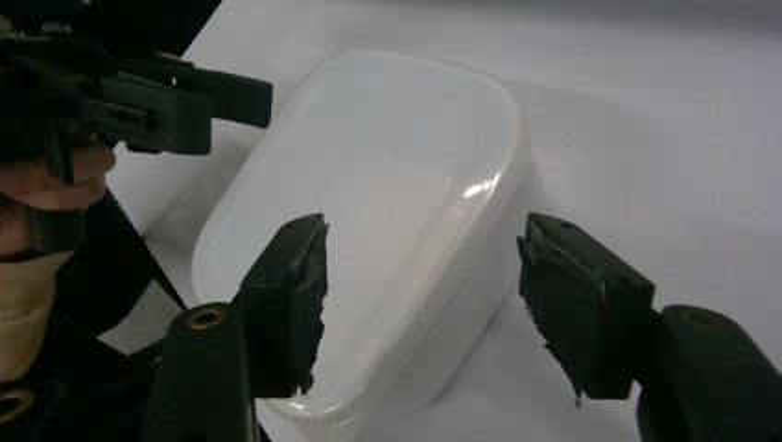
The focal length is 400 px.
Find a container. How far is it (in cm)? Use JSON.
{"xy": [375, 109], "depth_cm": 15.0}
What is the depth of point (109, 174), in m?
0.406
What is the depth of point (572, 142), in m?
0.172
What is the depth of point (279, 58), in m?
0.325
